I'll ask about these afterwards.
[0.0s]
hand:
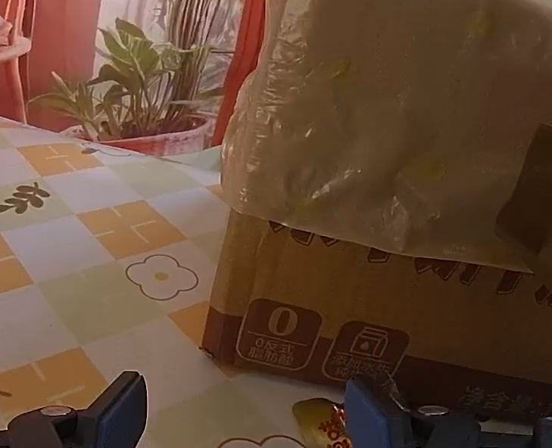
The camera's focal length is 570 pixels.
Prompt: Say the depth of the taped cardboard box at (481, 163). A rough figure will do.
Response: 21 cm

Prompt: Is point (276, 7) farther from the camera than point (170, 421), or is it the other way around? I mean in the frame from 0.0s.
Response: point (170, 421)

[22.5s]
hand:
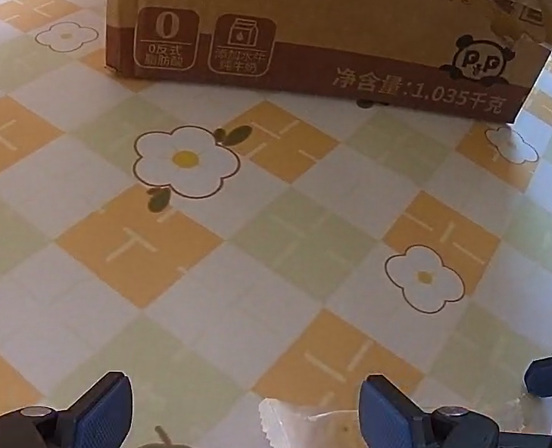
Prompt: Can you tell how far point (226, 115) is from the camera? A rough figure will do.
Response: 33 cm

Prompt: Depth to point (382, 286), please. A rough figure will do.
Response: 27 cm

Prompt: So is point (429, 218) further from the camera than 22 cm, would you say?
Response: yes

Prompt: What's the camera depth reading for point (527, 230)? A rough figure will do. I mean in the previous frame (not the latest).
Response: 23 cm

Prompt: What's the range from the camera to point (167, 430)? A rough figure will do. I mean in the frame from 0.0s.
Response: 25 cm

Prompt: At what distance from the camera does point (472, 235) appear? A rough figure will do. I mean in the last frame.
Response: 30 cm

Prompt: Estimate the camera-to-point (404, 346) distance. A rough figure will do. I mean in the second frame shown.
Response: 25 cm

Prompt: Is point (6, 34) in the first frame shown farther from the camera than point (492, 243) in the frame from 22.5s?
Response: yes

